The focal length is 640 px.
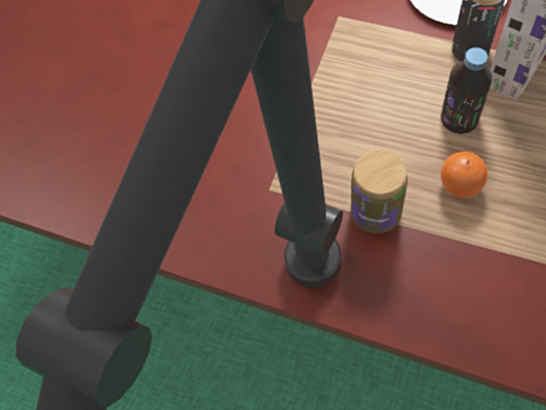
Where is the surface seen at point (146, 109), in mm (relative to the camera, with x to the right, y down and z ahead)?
(-208, -157, 1075)

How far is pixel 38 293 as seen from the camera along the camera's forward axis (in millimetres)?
1742

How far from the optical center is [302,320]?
890 mm

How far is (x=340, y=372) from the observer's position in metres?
1.559

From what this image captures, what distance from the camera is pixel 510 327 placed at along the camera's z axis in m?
0.843

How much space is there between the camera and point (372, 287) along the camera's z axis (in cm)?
89.1

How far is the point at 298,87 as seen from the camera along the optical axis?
0.510 m

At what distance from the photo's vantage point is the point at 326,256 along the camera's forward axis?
34.09 inches

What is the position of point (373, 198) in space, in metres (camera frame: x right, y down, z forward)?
(0.134, -0.008, 0.841)

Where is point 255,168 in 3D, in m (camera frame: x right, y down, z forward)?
(-0.027, -0.056, 1.001)

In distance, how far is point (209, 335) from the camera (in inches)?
64.55

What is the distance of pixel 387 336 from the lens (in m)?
0.856
